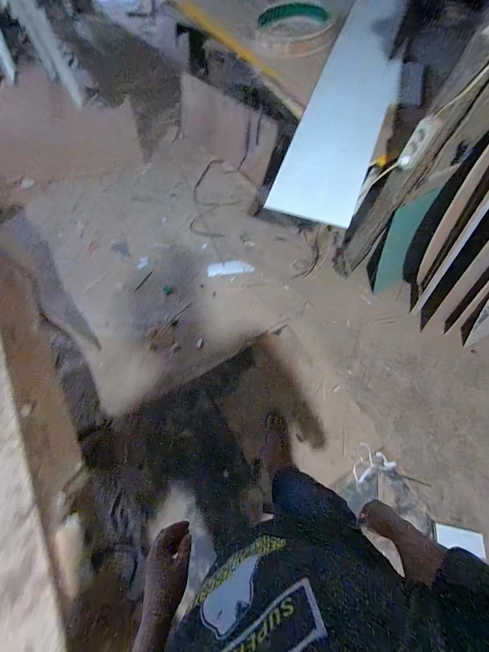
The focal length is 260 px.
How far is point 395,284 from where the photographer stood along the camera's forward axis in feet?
5.358

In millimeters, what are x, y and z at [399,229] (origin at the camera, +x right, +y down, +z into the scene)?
(877, -543, 1466)

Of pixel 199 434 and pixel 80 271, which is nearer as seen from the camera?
pixel 199 434

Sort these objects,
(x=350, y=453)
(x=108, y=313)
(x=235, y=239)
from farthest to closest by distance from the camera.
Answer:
(x=235, y=239) > (x=108, y=313) > (x=350, y=453)

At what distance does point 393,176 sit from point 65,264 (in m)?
2.079

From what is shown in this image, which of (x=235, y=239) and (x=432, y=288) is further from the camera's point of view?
(x=235, y=239)

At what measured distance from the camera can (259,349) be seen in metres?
1.556

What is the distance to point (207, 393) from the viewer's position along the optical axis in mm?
1508

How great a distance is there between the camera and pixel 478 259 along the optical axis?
1.188 metres

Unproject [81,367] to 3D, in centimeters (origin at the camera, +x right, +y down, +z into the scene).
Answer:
(-95.8, 24.5, 152.8)

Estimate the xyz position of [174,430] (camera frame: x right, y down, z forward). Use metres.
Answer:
(-0.389, 0.582, 1.439)

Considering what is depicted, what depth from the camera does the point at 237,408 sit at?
1.448m

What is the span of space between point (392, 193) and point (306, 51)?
103.8cm

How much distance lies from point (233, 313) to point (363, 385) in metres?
0.877

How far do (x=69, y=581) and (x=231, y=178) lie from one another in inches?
95.78

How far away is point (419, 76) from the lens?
1401 mm

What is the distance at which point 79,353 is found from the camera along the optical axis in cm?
154.9

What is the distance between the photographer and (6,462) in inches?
23.80

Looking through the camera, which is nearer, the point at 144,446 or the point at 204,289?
the point at 144,446

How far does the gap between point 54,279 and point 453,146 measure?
2.235 meters

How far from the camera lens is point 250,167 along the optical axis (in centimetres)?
202.8

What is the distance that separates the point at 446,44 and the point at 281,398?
77.06 inches

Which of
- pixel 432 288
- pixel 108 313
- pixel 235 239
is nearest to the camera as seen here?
pixel 432 288
